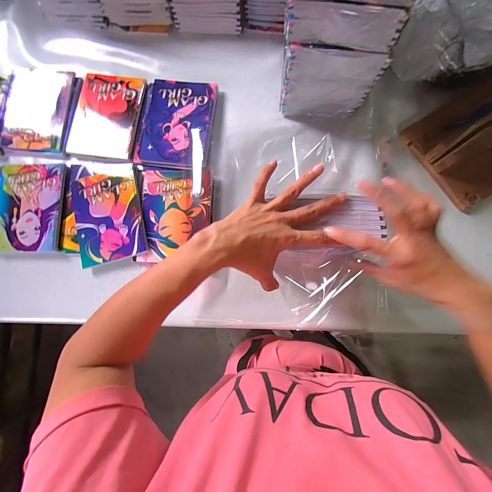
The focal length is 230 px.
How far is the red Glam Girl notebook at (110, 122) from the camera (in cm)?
52.5
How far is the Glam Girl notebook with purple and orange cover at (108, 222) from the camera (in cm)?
49.2
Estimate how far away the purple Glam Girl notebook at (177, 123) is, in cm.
51.0
